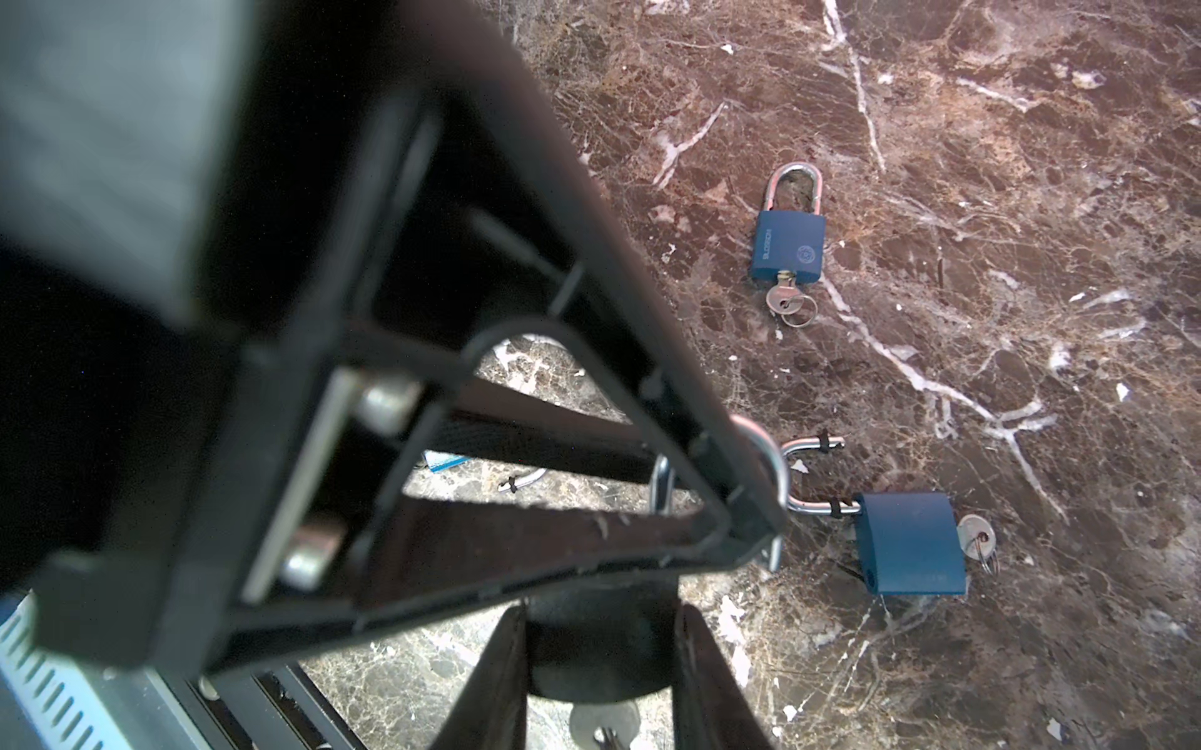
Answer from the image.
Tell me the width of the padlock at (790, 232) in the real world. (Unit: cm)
3.7
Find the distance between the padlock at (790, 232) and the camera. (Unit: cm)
23.8
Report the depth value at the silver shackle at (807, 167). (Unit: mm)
251
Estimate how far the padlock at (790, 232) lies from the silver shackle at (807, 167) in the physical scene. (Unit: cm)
4.6
